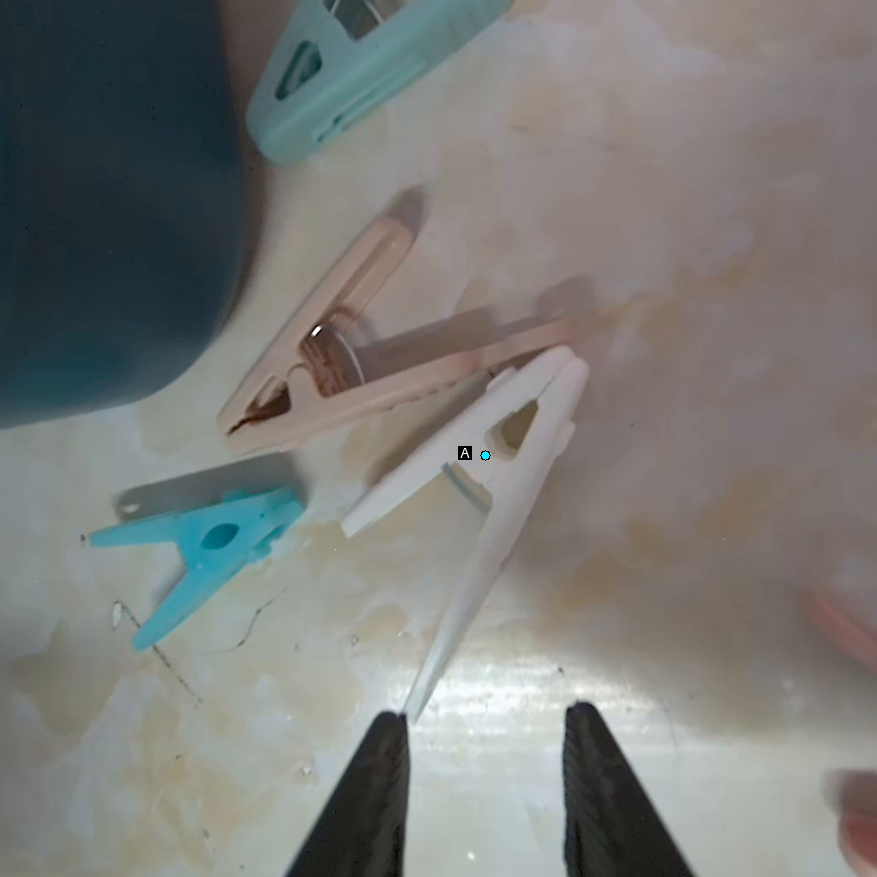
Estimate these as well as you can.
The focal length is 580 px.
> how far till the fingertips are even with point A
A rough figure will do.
45 millimeters.
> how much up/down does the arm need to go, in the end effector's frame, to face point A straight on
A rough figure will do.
Up 26 millimeters.
